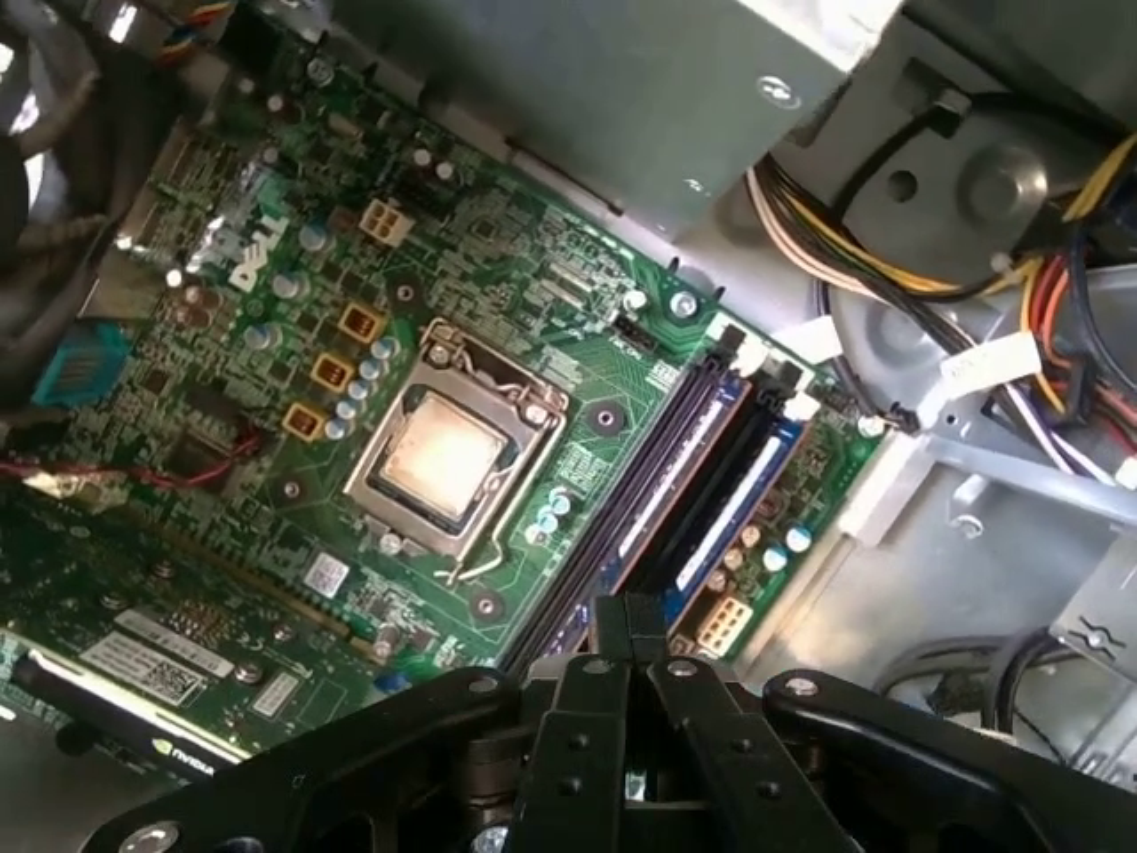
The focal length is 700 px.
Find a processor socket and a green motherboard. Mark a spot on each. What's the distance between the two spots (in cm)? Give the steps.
Processor socket: pixel (471, 427), depth ≈ 22.2 cm
Green motherboard: pixel (400, 368), depth ≈ 22.3 cm
Difference across the image ≈ 2.9 cm
Depth difference = 22.3 − 22.2 = 0.1 cm
Distance = √(difference across the image² + depth difference²) = √(2.9² + 0.1²) = 2.9 cm
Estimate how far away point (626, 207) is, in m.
0.217
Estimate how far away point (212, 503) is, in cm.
23.3
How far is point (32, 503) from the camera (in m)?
0.206
